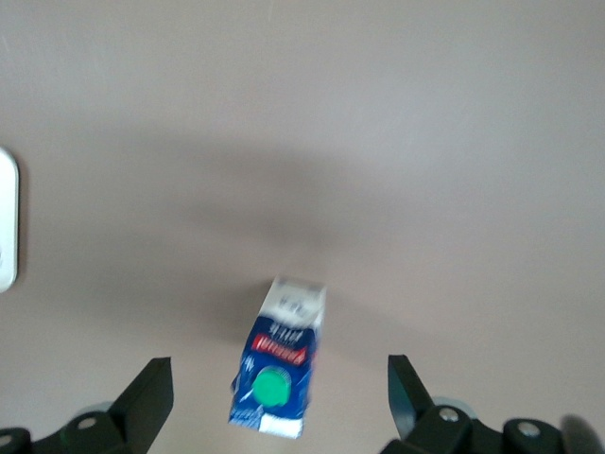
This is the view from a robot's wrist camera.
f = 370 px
the move, not forward, that aims the claw at the green cap? -> left by 2.0 centimeters, then down by 12.1 centimeters
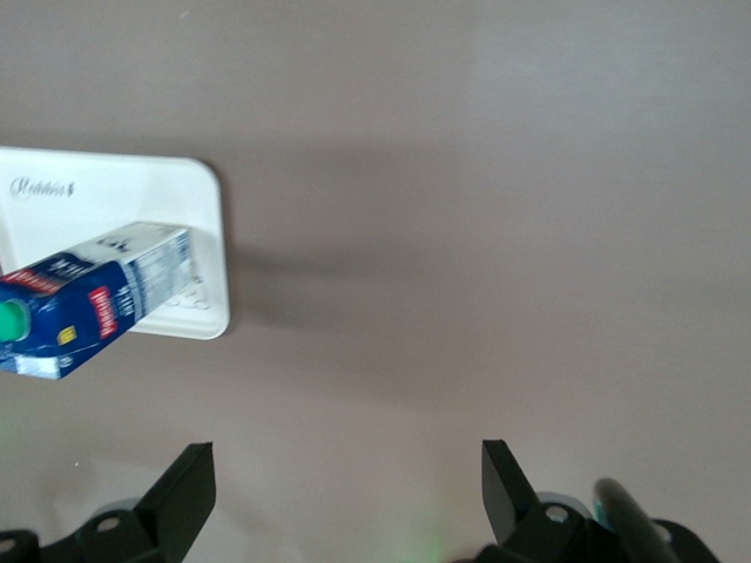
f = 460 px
the move, not forward, that aims the claw at the green cap? -> left by 27.4 centimeters, then up by 0.9 centimeters
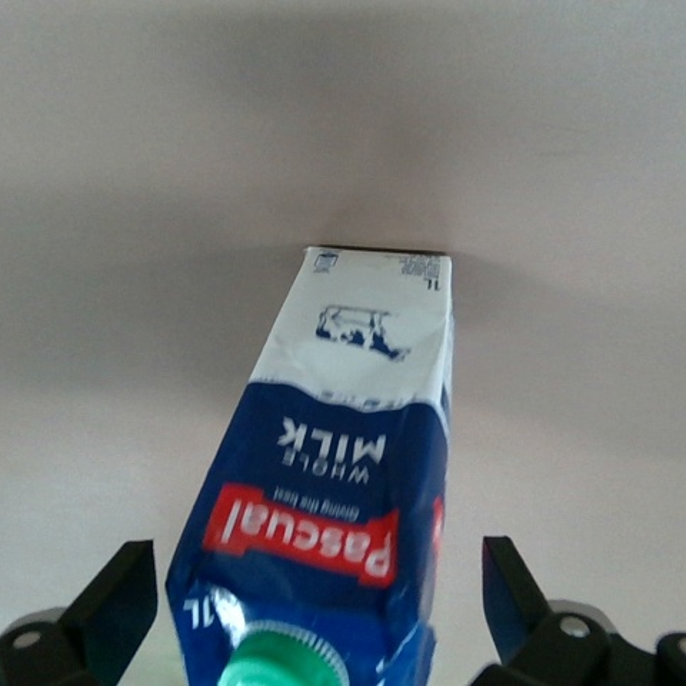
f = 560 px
the move, not forward, that aims the claw at the green cap? -> left by 1.2 centimeters, then down by 2.0 centimeters
